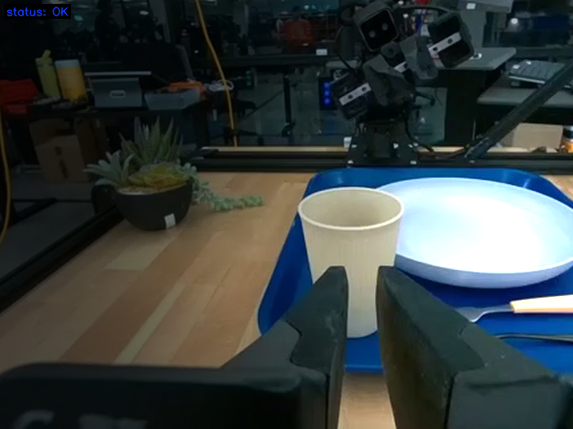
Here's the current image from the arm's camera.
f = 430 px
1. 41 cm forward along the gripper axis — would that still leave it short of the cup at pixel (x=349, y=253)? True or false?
False.
